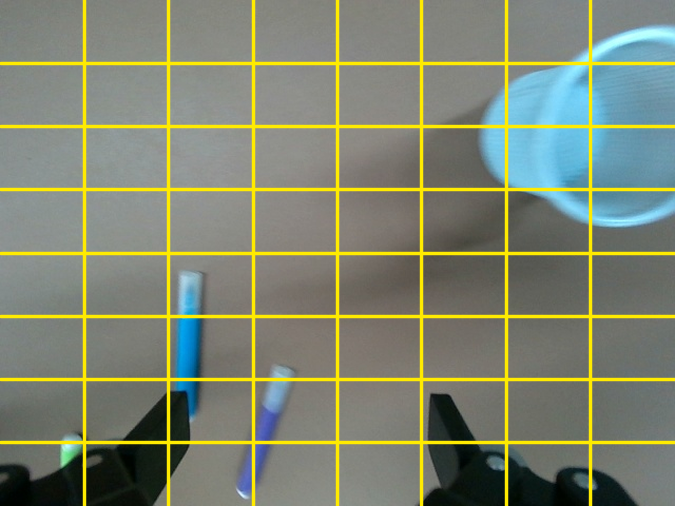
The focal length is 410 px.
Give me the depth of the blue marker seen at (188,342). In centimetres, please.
32.3

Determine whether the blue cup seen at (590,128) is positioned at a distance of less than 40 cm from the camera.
yes

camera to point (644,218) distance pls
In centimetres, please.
20.2

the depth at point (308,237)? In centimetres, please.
30.6

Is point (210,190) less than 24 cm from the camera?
no

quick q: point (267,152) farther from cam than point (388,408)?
no

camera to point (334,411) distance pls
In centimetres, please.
34.7

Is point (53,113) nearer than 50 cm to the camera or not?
yes

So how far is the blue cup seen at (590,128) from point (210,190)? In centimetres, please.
26.8

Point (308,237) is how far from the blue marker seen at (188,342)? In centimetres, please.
12.8

